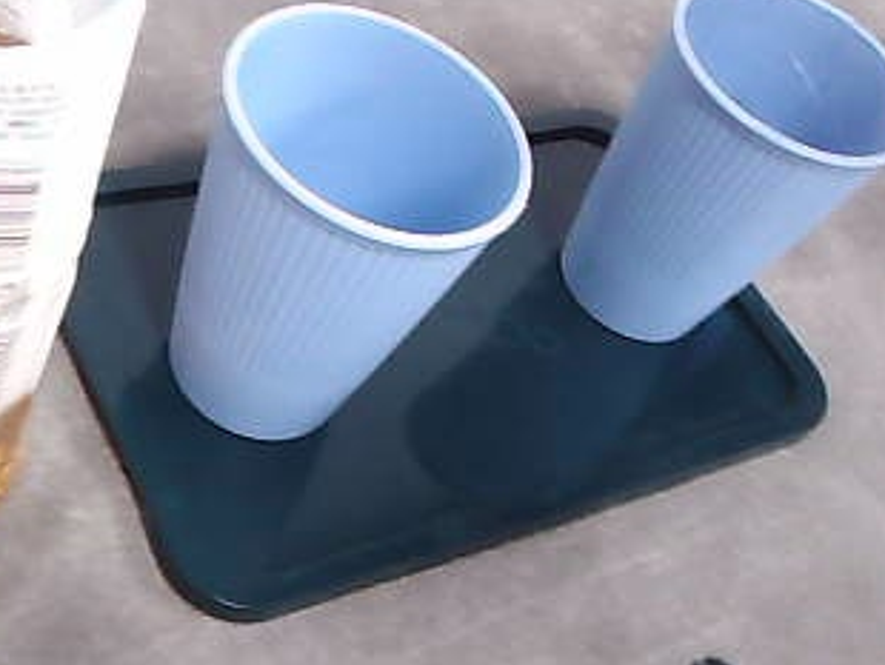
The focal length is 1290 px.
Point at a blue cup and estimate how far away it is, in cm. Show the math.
Position in the image: (369, 164)
Opposite edges: (315, 427), (398, 22)
Apparent size = √((398 − 315)² + (427 − 22)²) = 413 px
True size ≈ 11.7 cm
Distance = focal length × true size / apparent size = 1290 × 11.7 / 413 = 36.5 cm
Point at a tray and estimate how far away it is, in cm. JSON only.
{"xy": [515, 420], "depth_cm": 42.3}
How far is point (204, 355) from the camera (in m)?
0.365
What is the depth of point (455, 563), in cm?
38.9
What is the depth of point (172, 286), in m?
0.410
